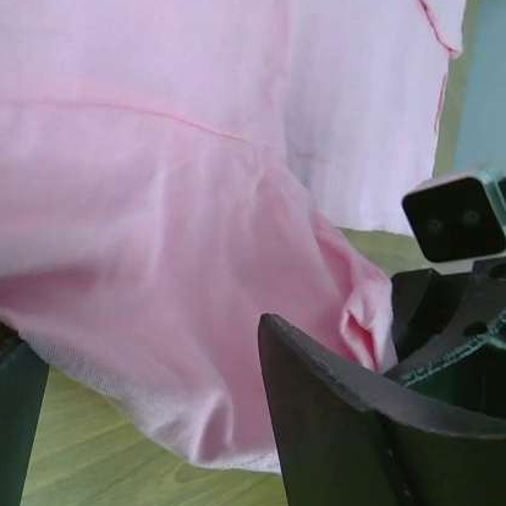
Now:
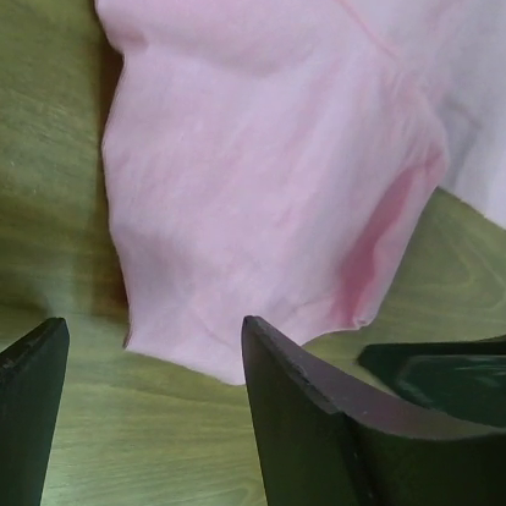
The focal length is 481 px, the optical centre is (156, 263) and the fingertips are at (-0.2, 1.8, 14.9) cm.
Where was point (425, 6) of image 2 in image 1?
[255, 87]
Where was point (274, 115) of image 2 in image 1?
[141, 239]
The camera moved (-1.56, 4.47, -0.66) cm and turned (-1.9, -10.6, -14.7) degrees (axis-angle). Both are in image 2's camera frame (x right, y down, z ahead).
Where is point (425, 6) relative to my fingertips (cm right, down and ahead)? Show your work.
Match in image 1: (255, 87)
Lens distortion: small
With the camera's turn undone = (255, 87) rotated by (1.9, 10.6, 14.7) degrees = (402, 102)
Parallax in y = 102 - 6 = 96 px
Pixels from centre = 102 - 263 = -161 px
Depth = (focal length × move down - pixels from centre × move ahead) / parallax = (481 × 4.47 - (-161) × (-0.66)) / 96 = (2150.07 - 106.26) / 96 = 2043.81 / 96 = 21.3 cm
Right of the camera ≈ 12.2 cm
Down from the camera ≈ -11.5 cm
From the fingertips = (right, down, depth) - fingertips = (12.2, -11.5, 21.3) - (-0.2, 1.8, 14.9) = (12.4, -13.3, 6.4) cm
If I closed now, would that point be between the fingertips? no
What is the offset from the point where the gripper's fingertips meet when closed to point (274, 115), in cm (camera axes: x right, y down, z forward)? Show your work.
Match in image 1: (141, 239)
Lens distortion: small
With the camera's turn undone = (141, 239) rotated by (1.9, 10.6, 14.7) degrees = (238, 231)
Parallax in y = 231 - 115 = 116 px
Pixels from centre = 231 - 263 = -32 px
Depth = (focal length × move down - pixels from centre × move ahead) / parallax = (481 × 4.47 - (-32) × (-0.66)) / 116 = (2150.07 - 21.12) / 116 = 2128.95 / 116 = 18.4 cm
Right of the camera = (x - centre x) × depth / focal length = (274 - 156) × 18.4 / 481 = 4.5 cm
Down from the camera = (y - centre y) × depth / focal length = (115 - 263) × 18.4 / 481 = -5.7 cm
From the fingertips = (right, down, depth) - fingertips = (4.5, -5.7, 18.4) - (-0.2, 1.8, 14.9) = (4.7, -7.5, 3.5) cm
If I closed now, would that point be between the fingertips? no
